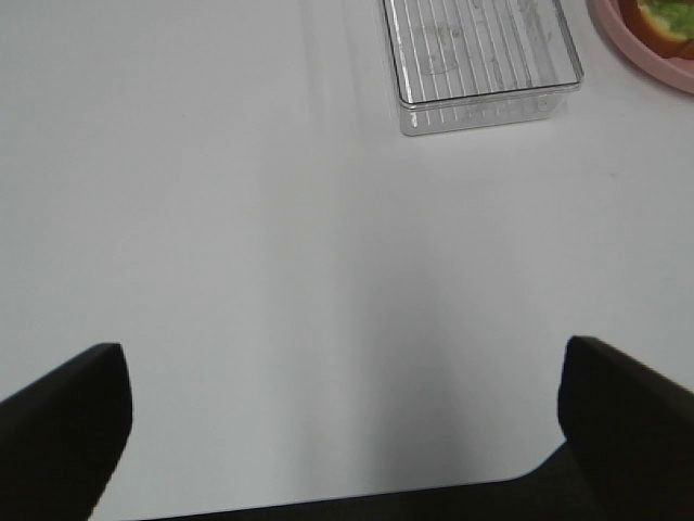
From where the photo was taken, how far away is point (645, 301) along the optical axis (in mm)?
372

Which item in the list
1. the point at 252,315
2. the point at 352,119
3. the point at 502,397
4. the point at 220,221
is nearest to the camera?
the point at 502,397

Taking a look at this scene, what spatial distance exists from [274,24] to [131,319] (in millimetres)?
274

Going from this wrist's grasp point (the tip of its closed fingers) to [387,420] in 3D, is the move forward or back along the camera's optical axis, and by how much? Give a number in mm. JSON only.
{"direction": "forward", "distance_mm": 226}

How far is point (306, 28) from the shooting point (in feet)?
1.530

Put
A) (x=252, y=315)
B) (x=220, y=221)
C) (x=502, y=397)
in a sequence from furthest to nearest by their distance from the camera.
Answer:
1. (x=220, y=221)
2. (x=252, y=315)
3. (x=502, y=397)

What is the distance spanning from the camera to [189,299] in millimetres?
383

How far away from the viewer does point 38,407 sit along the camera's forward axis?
0.289ft

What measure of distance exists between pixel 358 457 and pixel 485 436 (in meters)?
0.081

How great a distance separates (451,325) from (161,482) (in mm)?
212

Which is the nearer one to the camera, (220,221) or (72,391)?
(72,391)

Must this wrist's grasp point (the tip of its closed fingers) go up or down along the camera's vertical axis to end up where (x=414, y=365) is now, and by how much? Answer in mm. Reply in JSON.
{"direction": "down", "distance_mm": 54}

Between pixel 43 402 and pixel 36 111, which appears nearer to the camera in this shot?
pixel 43 402

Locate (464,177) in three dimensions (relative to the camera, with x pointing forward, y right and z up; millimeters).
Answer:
(413, 92, 46)

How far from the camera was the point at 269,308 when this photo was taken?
14.90 inches

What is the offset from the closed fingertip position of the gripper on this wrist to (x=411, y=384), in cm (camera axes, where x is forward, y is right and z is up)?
(23.4, 4.4, -6.6)

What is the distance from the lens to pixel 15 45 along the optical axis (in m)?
0.467

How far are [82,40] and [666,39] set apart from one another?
1.579 feet

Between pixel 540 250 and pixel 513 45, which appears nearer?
pixel 540 250

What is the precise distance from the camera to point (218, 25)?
0.470 metres

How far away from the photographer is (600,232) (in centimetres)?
39.2

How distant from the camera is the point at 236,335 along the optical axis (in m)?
0.372

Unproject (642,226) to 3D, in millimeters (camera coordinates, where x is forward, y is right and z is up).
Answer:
(393, 216, 8)

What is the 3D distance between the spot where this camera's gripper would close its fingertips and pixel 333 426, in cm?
24.3

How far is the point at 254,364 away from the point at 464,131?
24.0 cm

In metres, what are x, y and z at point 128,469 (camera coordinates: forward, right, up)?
(0.341, -0.137, -0.147)

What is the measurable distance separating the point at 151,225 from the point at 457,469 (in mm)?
273
